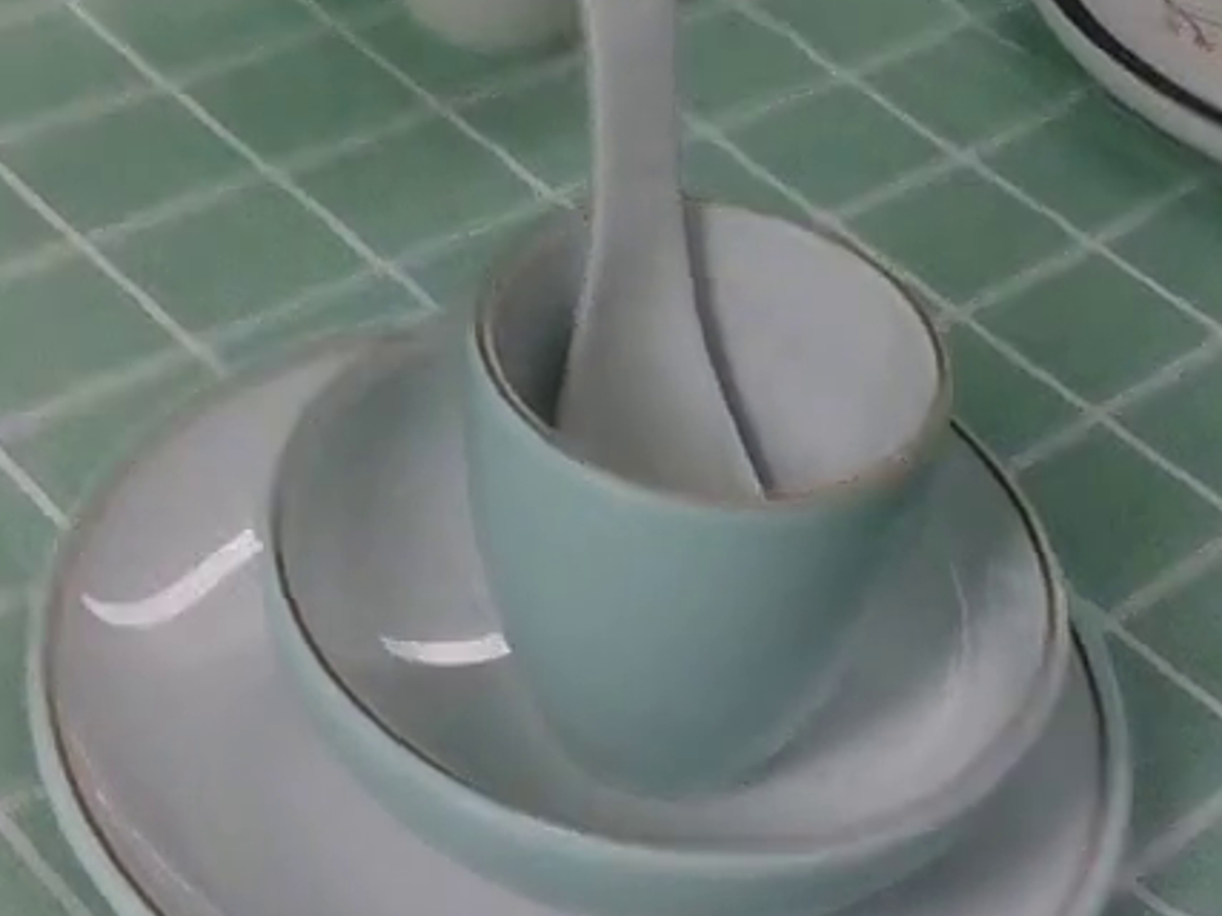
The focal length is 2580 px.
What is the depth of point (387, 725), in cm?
40.3
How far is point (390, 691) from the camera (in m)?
0.41
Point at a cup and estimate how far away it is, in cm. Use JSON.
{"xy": [676, 599], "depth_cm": 37.4}
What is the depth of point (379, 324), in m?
0.53
